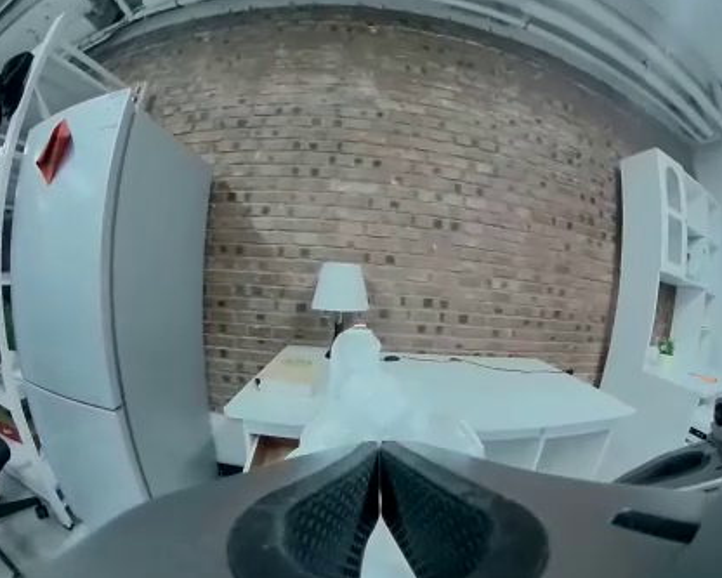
depth reading for the spot at (x=288, y=193): 110.9 centimetres
the spot at (x=249, y=219) observed depth: 110.6 centimetres
farther one between the spot at (x=183, y=226) and the spot at (x=308, y=342): the spot at (x=308, y=342)
greater camera distance (the spot at (x=313, y=349), the spot at (x=420, y=505)): the spot at (x=313, y=349)
the spot at (x=228, y=254) camera depth: 110.7 centimetres
true distance the spot at (x=288, y=193) to the spot at (x=249, y=219): 20.8 centimetres
